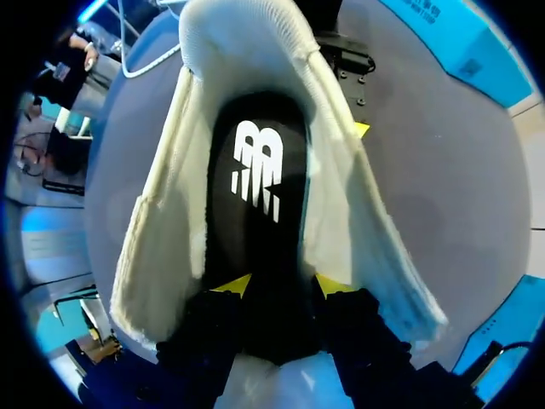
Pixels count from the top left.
Q1. What's the depth to the black insole located at (x=256, y=188) (millimetres)? Just the number.
A1. 103

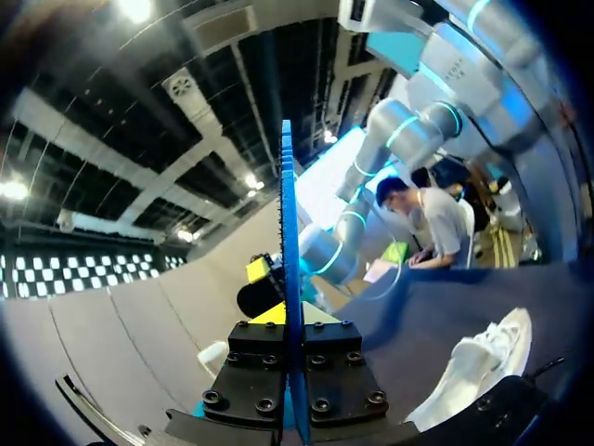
Q2. What's the depth to the spot at pixel (x=350, y=152) (millimetres)? Just the number.
A2. 1802

